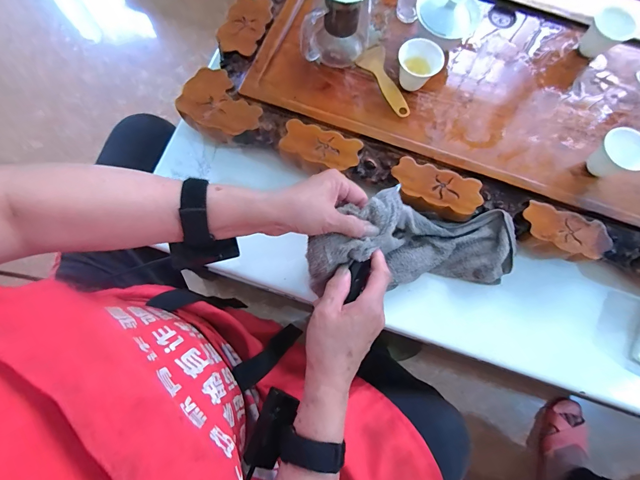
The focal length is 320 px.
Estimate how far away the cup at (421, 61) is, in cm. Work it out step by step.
Edge pixels: (415, 38), (415, 91)
Real span ≈ 7.4 cm
Span in the image = 91 − 38 = 53 px
Depth = focal length × real span ÷ span in the image = 320 × 7.4 ÷ 53 = 44.7 cm
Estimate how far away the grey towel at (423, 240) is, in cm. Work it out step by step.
Edge pixels: (306, 244), (514, 229)
Real span ≈ 25.6 cm
Span in the image = √((514 − 306)² + (244 − 229)²) = 209 px
Depth = focal length × real span ÷ span in the image = 320 × 25.6 ÷ 209 = 39.2 cm
